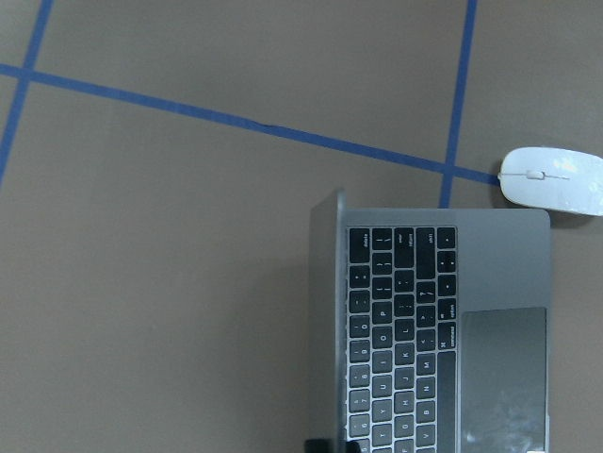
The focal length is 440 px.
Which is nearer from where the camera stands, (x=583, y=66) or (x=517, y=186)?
(x=517, y=186)

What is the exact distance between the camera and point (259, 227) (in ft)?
1.297

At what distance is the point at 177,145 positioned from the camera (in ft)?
1.305

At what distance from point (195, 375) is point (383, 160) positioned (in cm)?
25.7

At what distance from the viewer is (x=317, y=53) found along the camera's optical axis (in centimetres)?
42.3

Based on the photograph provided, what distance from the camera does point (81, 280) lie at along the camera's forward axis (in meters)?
0.376

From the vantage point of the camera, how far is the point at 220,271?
15.24 inches

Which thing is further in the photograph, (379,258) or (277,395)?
(277,395)

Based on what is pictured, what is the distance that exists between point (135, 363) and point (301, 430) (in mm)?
153

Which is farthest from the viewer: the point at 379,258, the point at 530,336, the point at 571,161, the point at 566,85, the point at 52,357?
the point at 566,85

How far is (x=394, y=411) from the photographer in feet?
1.017

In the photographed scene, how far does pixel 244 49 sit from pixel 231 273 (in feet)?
0.693

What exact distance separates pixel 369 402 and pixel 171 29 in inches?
14.43

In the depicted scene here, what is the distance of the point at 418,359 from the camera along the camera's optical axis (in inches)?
12.44

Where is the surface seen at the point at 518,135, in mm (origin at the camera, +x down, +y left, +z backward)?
(-91, -212, -427)

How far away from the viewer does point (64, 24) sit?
0.399m

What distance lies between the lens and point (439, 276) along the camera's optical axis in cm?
32.2

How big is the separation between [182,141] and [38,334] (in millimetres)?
206

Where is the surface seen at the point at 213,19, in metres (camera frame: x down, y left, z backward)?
(-0.198, 0.084, -0.415)

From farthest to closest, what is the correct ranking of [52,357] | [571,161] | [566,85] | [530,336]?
[566,85]
[571,161]
[52,357]
[530,336]

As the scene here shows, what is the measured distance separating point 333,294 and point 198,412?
0.730 ft

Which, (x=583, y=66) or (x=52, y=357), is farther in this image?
(x=583, y=66)

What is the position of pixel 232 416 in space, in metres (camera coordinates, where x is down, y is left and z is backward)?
(0.160, 0.059, -0.372)
